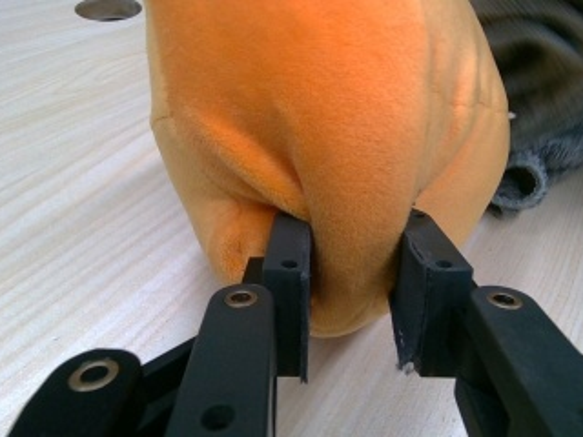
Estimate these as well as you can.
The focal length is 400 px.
Is the spot at (62, 419) more remote from the camera than the spot at (173, 37)?
A: Yes
B: No
-> B
Is the spot at (108, 314) more remote from the camera than the spot at (476, 108)?
A: No
B: Yes
-> B
Is the spot at (201, 159) more remote from the camera than the spot at (66, 155)?
A: Yes
B: No
-> B
